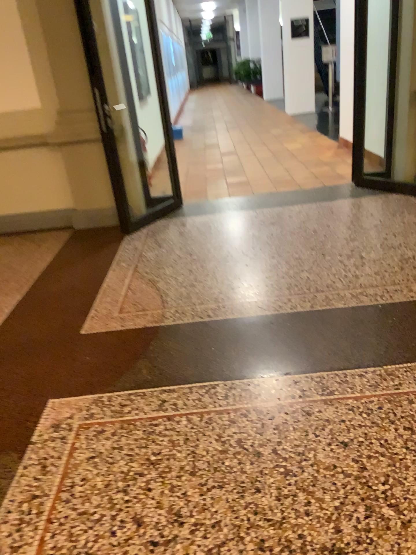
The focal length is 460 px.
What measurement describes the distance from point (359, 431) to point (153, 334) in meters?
1.17

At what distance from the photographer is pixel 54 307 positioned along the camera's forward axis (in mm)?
2875

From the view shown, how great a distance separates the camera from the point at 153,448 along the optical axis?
1718mm

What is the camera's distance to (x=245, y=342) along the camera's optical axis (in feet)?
7.50

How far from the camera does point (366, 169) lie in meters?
4.66

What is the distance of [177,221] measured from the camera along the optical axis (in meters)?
4.15

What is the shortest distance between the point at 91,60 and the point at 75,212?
4.45 feet

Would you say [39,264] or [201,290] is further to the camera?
[39,264]

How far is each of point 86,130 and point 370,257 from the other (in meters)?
2.70

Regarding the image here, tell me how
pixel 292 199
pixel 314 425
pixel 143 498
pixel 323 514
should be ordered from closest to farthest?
pixel 323 514 < pixel 143 498 < pixel 314 425 < pixel 292 199

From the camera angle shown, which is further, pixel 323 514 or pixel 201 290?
pixel 201 290

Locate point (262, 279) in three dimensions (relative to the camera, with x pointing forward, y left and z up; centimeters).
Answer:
(291, -35, -5)

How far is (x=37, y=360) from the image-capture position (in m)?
2.35

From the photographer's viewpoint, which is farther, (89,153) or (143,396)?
(89,153)

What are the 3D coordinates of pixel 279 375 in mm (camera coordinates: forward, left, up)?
(2031, -320, -458)

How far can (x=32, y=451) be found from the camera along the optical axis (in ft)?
5.82

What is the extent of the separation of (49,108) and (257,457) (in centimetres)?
363

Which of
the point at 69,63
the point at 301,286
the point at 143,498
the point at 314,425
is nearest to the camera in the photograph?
the point at 143,498

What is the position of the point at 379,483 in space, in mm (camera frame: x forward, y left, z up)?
(1479, -554, -682)

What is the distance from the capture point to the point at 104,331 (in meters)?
2.54

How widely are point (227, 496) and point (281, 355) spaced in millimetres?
791

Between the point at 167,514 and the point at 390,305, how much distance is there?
1.59 metres

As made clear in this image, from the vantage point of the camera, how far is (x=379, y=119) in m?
4.59
